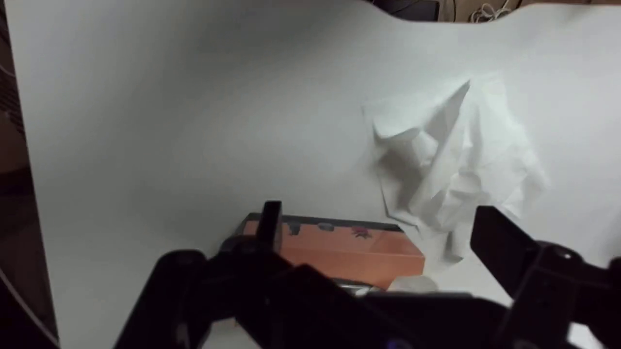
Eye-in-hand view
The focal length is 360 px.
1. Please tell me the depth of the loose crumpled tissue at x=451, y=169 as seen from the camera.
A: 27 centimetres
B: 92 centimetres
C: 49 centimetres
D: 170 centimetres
C
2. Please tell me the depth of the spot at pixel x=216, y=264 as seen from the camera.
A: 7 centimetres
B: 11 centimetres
B
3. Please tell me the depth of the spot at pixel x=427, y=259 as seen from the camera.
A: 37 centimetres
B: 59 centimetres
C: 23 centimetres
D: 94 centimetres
B
